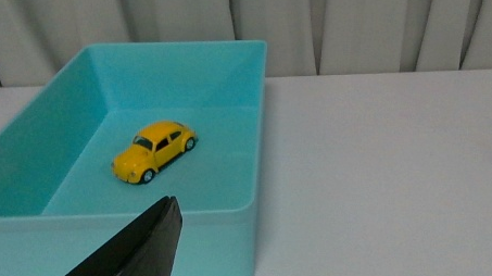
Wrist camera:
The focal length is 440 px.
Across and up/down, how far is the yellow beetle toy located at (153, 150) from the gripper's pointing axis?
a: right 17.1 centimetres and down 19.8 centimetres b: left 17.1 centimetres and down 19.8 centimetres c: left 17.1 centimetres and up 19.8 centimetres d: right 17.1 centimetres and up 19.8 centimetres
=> b
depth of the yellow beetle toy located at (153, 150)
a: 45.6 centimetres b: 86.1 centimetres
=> a
